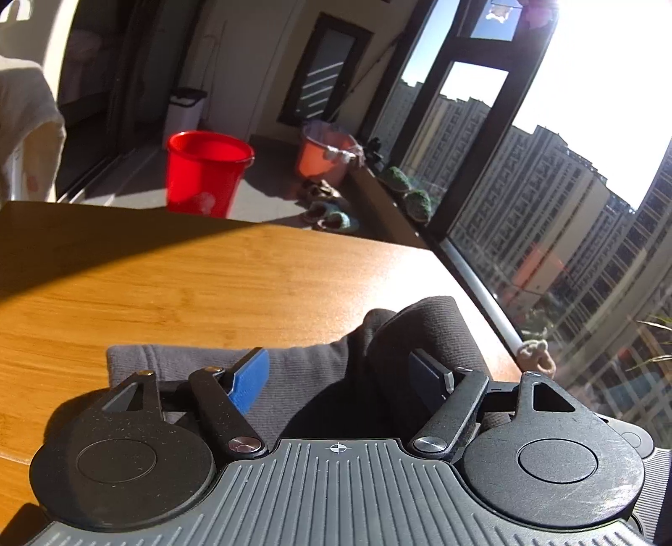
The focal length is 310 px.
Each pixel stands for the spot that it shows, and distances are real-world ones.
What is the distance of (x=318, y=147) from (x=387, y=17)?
1302 mm

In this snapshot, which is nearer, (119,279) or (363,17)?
(119,279)

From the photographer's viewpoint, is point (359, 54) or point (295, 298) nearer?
point (295, 298)

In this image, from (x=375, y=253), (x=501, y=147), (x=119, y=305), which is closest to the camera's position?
(x=119, y=305)

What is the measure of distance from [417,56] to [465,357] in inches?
98.08

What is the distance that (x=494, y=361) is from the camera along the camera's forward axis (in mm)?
313

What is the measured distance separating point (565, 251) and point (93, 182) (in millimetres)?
1914

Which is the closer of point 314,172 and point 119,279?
point 119,279

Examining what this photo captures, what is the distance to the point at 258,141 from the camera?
7.332ft

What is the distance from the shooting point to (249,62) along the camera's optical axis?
5.926 ft

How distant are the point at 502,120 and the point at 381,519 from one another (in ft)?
4.592

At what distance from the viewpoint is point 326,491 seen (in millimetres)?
47

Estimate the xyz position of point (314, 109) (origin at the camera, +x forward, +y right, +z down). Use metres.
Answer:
(2.219, -0.178, -1.318)

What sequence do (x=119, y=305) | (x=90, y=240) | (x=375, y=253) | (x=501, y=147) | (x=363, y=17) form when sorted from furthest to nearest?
(x=363, y=17) > (x=501, y=147) > (x=375, y=253) > (x=90, y=240) > (x=119, y=305)

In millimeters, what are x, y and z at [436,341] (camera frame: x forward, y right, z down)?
(163, 54, 35)

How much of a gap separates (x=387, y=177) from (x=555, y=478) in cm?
185.4

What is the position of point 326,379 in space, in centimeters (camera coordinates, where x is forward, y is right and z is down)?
(21.2, -0.7, 7.1)

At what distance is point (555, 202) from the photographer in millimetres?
910

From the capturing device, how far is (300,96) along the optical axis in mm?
2127

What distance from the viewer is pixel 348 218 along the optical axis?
1.634m

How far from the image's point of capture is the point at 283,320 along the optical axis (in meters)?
0.251

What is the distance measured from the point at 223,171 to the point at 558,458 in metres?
1.136

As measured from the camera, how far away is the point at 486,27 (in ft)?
3.621
